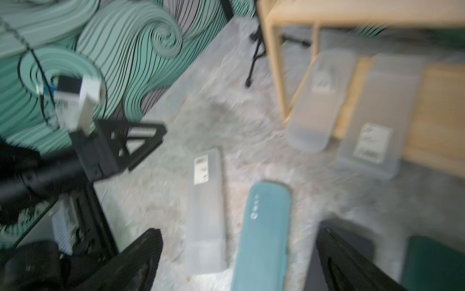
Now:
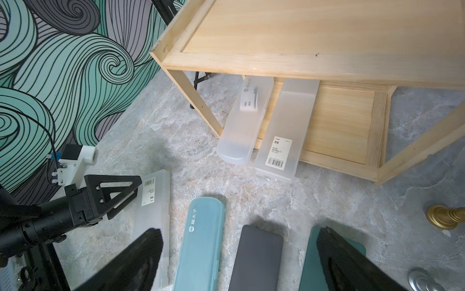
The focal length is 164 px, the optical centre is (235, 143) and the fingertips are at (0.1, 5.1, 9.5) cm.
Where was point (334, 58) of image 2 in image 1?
out of view
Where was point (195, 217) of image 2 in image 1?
[258, 203]
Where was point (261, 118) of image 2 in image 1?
[340, 103]
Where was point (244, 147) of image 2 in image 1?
[319, 133]
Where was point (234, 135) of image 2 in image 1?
[305, 118]
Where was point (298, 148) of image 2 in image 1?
[398, 140]
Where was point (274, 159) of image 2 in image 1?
[366, 149]
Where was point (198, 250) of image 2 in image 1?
[262, 239]
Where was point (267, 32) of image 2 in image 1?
out of view
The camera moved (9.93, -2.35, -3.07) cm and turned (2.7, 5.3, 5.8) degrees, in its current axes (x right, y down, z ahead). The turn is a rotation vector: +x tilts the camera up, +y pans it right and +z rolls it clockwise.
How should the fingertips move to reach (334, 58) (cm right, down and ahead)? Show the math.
Match in image 1: out of view, so can't triangulate
Depth ≈ 13.0 cm
Right of the camera ≈ 7.9 cm
Down from the camera ≈ -6.3 cm
Offset = (right, down, depth) - fingertips = (7.9, -6.3, 13.0) - (0.1, 5.1, 9.5) = (7.8, -11.4, 3.5) cm
Between the fingers? no
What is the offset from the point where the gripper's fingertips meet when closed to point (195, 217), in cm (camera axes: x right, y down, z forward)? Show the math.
Match in image 1: (258, 203)
Lens distortion: small
Without the rotation = (258, 203) rotated by (-2.7, -5.3, -5.8) degrees = (249, 209)
Shift in x = 249 - 195 = 54 px
Pixels from centre = 249 - 235 = 14 px
Depth = (focal length · move right - pixels from centre · move ahead) / shift = (164 · 9.93 - 14 · (-3.07)) / 54 = (1628.52 - (-42.98)) / 54 = 1671.5 / 54 = 31.0 cm
Right of the camera ≈ -7.5 cm
Down from the camera ≈ 13.0 cm
Offset = (right, down, depth) - fingertips = (-7.5, 13.0, 31.0) - (0.1, 5.1, 9.5) = (-7.6, 7.9, 21.5) cm
Between the fingers? no
